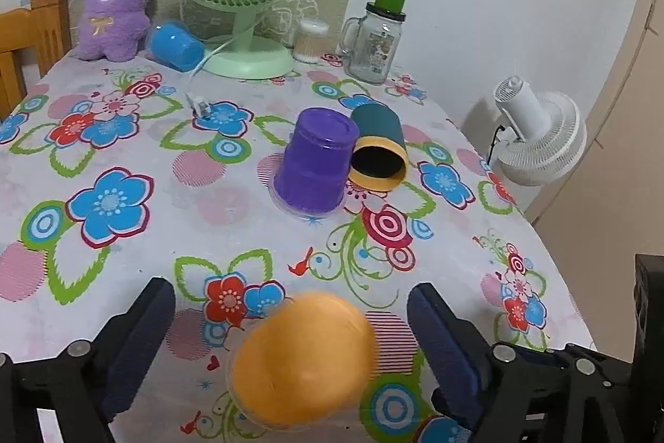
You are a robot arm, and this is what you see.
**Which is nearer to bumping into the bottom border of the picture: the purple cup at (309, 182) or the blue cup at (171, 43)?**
the purple cup

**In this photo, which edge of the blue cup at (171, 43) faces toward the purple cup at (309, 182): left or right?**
right

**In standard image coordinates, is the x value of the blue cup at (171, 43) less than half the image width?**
yes

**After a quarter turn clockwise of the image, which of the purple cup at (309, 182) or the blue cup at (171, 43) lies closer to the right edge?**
the blue cup

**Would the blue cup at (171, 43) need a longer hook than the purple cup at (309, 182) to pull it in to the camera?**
yes

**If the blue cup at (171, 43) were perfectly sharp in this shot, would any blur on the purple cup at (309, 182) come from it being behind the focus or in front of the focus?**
in front of the focus

